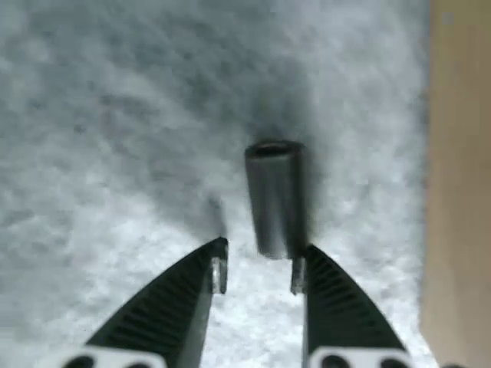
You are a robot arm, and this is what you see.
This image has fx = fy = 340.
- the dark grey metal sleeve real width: 0.016 meters
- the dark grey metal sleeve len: 0.039 meters
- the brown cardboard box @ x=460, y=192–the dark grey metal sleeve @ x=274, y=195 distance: 0.050 meters
